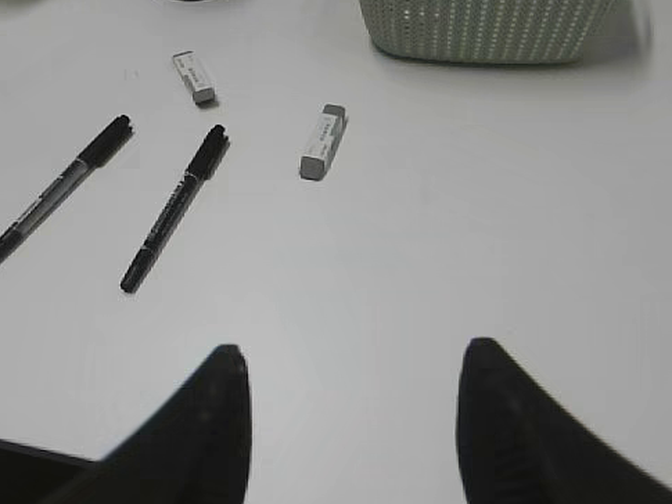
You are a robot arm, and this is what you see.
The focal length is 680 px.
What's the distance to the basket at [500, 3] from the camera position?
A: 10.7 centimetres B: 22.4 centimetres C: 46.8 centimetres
C: 46.8 centimetres
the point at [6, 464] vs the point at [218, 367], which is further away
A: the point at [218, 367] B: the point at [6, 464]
B: the point at [6, 464]
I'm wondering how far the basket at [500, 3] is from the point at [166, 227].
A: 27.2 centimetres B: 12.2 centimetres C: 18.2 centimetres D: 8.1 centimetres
A: 27.2 centimetres
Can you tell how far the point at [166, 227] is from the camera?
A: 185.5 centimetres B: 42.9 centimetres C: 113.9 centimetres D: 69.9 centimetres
B: 42.9 centimetres
